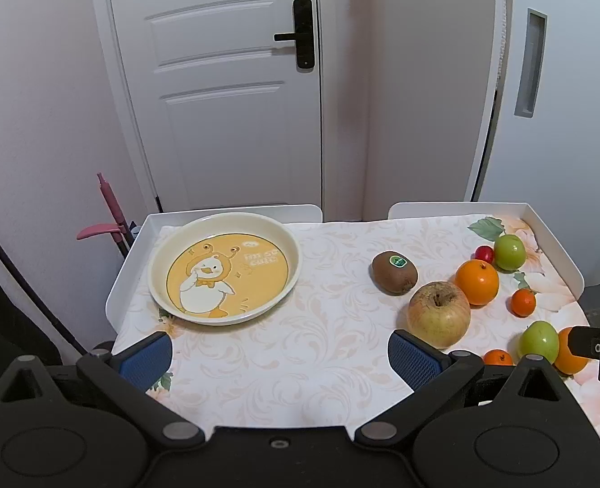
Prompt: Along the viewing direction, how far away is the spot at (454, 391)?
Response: 7.3cm

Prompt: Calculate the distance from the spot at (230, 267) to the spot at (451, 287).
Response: 28.1cm

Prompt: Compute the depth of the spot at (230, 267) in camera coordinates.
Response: 44.6cm

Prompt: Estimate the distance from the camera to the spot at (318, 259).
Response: 46.2cm

